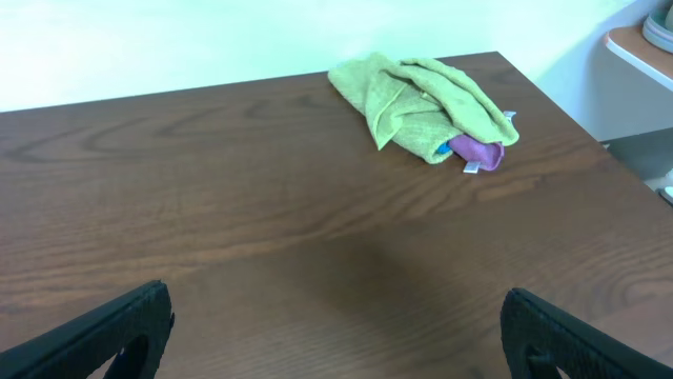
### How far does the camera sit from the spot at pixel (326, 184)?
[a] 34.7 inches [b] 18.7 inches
b

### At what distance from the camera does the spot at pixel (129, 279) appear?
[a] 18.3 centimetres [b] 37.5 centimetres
b

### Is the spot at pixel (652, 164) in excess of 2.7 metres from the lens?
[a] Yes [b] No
b

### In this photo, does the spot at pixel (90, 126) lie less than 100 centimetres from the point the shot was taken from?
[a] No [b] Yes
b

